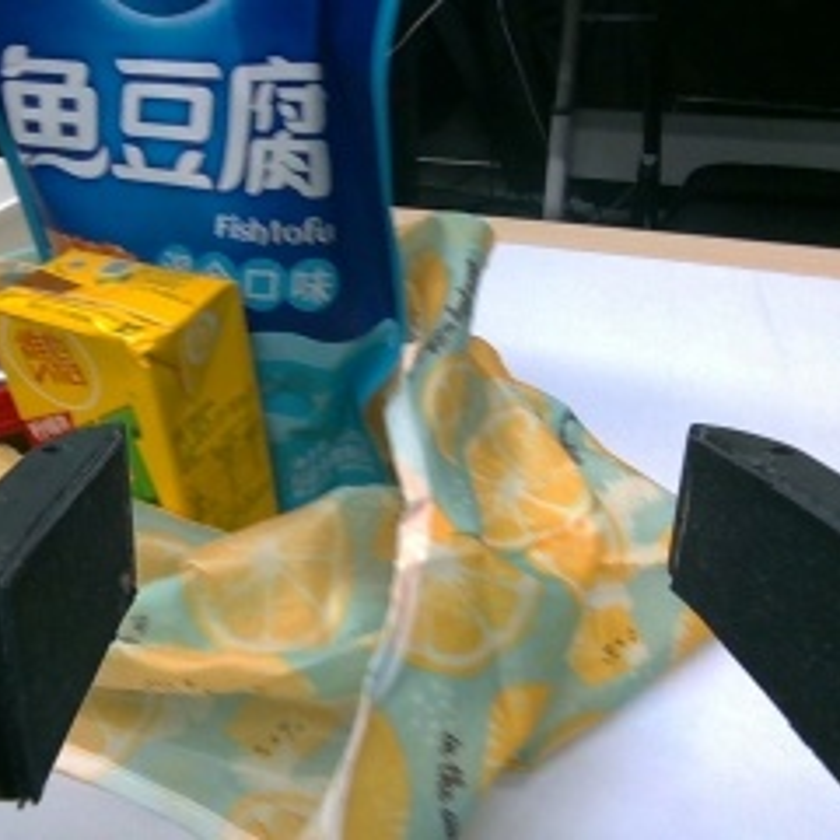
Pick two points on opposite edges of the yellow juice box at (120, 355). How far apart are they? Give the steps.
Real size: about 7.5 cm
Opposite edges: (99, 254), (151, 500)
Size in pixels = sqrt((151 - 99)^2 + (500 - 254)^2) = 251 px
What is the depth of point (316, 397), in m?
0.249
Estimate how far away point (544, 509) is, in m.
0.210
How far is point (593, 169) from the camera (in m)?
1.651
